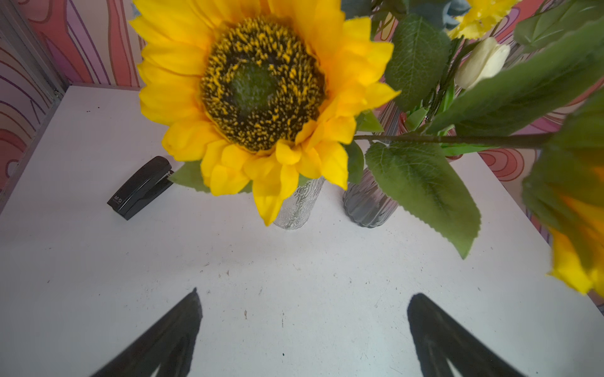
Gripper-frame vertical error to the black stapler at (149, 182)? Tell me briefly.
Move 62 mm down.
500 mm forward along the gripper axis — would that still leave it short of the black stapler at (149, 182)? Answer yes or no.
no
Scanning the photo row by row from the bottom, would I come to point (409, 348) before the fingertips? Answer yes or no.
Yes.
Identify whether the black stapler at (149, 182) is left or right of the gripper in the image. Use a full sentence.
To grasp the black stapler at (149, 182), the jaws have to slide left.
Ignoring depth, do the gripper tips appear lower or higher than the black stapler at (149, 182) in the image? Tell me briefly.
In the image, the gripper tips appear lower than the black stapler at (149, 182).
